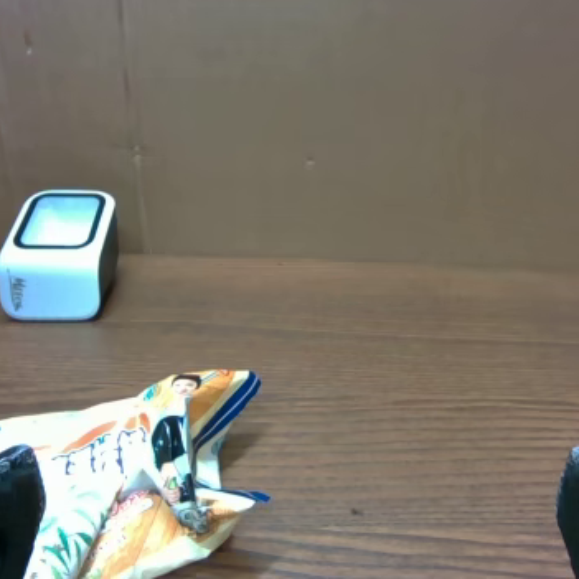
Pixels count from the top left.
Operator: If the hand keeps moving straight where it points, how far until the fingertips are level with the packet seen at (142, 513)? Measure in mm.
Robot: 120 mm.
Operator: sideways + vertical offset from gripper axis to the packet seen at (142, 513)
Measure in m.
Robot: 0.077 m left; 0.144 m down.
